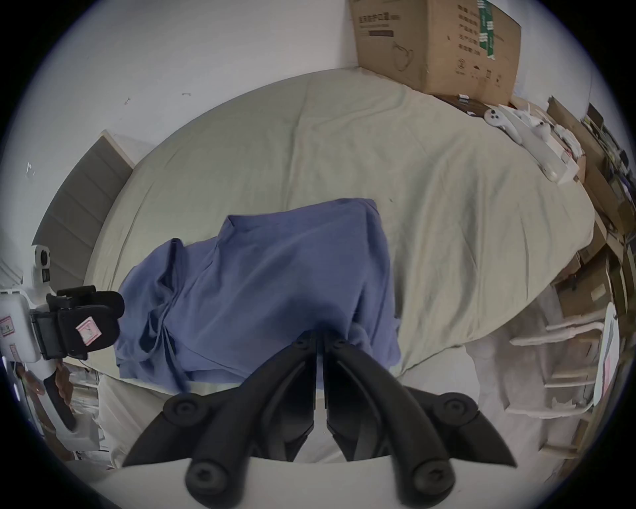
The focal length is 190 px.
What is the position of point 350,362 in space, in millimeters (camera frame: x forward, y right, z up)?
(71, 14, -46)

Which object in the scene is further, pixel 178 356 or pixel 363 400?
pixel 178 356

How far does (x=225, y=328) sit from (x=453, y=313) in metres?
0.219

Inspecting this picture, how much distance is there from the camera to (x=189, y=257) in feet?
0.679

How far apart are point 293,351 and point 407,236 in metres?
0.167

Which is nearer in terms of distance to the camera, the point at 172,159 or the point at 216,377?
the point at 216,377

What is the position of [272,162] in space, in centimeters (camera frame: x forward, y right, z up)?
(29.1, -7.7, 15.7)

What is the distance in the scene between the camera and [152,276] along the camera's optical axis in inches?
7.54

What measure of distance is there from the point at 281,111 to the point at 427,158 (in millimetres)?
398

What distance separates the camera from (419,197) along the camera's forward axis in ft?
0.684

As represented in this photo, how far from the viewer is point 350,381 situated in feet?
0.214

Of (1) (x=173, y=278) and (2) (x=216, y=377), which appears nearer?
(2) (x=216, y=377)

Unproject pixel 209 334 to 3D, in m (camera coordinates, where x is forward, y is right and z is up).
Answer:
(0.155, -0.106, -0.079)

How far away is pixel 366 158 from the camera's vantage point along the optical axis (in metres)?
0.256

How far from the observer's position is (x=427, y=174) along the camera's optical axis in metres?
0.223

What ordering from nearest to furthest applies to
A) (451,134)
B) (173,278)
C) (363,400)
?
(363,400) → (173,278) → (451,134)

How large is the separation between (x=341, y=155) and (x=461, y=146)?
0.237 metres

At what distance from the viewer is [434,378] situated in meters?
0.125

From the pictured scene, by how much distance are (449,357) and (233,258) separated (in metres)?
0.239

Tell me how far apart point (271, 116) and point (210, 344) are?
0.516 metres

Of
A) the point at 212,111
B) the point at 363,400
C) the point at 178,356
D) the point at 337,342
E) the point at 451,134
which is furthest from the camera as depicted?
the point at 212,111

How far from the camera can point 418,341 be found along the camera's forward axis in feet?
0.479

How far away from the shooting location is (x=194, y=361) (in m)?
0.152
